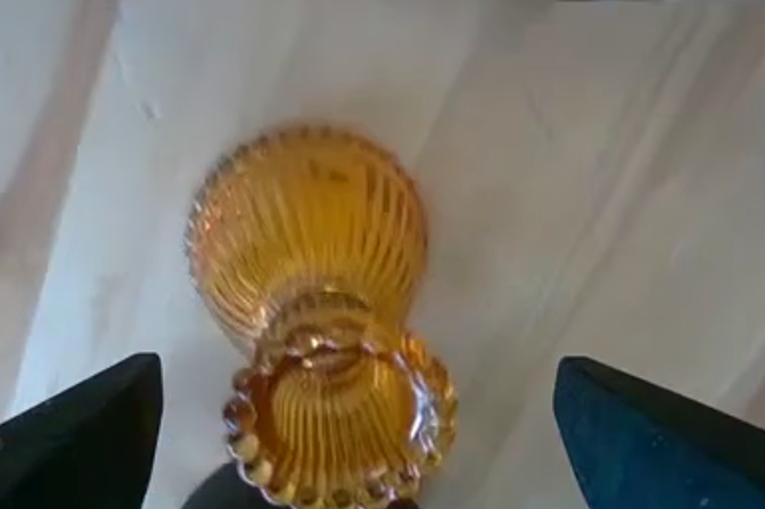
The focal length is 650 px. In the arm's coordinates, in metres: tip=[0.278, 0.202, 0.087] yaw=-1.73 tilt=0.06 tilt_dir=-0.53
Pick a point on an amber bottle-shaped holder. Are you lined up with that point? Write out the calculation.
Amber bottle-shaped holder: at (306, 233)
Where the gripper would land: (363, 399)
Gap right in the picture ≈ -0.009 m
Gap up in the picture ≈ 0.019 m
Picture right, in the arm's axes = (cos(yaw), sin(yaw)) = (cos(-1.73), sin(-1.73)) = (-0.159, -0.987)
Picture up, in the arm's axes = (-sin(yaw), cos(yaw)) = (0.987, -0.159)
Move = gap right × picture right + gap up × picture up = -0.009 × (-0.159, -0.987) + 0.019 × (0.987, -0.159) = (0.020, 0.006) m
Target = tip + move = (0.278, 0.202) + (0.020, 0.006) = (0.298, 0.208) m
Length of the move = √(0.020² + 0.006²) = 0.021 m
Lined up (within 0.02 m)? 0.021 ≥ 0.02, so no
